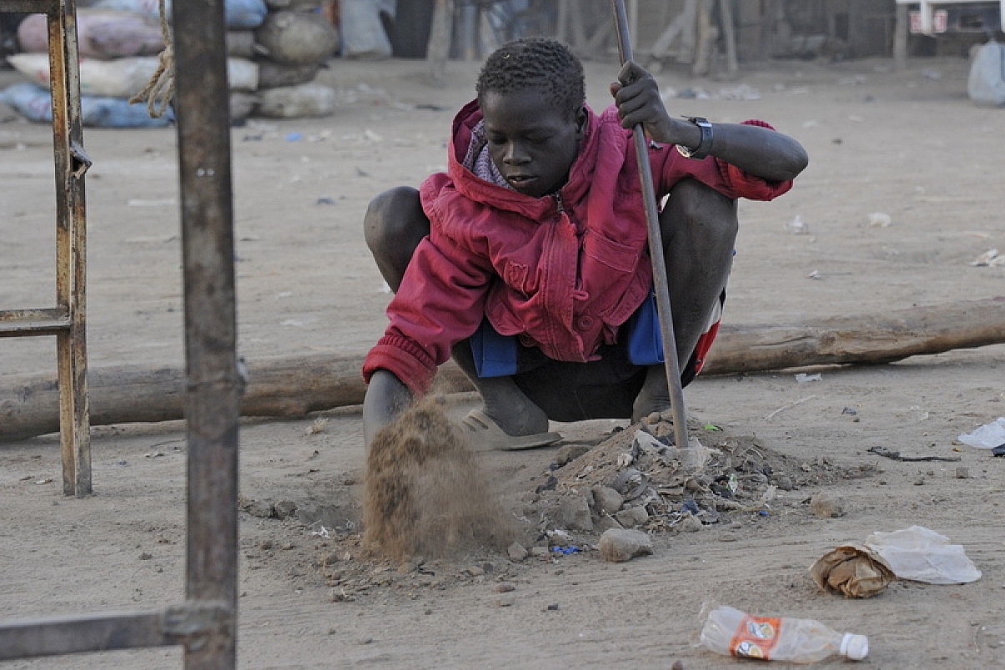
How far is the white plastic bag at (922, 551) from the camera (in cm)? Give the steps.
Edge pixels: (863, 545), (973, 562)
Real size: about 18.0 cm
Apparent size = sqrt((973 - 863)^2 + (562 - 545)^2) = 111 px
Focal length: about 1300 px
Depth = focal length * real size / apparent size = 1300 * 18.0 / 111 = 210.8 cm
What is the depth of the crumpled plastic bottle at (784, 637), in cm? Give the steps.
Edge pixels: (701, 626), (867, 653)
Real size: about 23.8 cm
Apparent size = sqrt((867 - 701)^2 + (653 - 626)^2) = 168 px
Depth = focal length * real size / apparent size = 1300 * 23.8 / 168 = 184.2 cm
